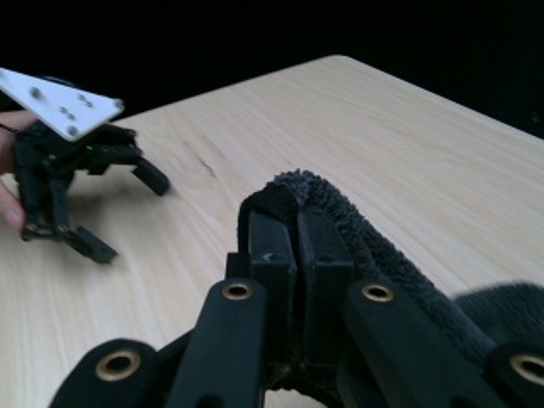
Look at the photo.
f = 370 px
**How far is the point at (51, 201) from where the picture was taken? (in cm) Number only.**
29.3

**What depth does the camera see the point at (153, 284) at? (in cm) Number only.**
29.8

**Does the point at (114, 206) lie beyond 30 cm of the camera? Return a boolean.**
true

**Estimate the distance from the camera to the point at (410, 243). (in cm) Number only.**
32.2

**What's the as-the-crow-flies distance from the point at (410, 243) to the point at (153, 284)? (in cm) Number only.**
21.8

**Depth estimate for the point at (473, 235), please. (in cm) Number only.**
32.8

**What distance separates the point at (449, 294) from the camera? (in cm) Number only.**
28.3

